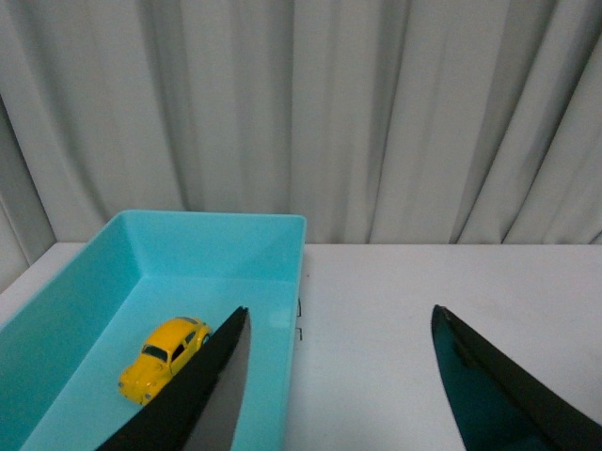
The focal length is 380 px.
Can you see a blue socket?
no
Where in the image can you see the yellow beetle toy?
(162, 357)
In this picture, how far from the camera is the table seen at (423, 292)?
The camera is 50.8 centimetres from the table seen at (423, 292).
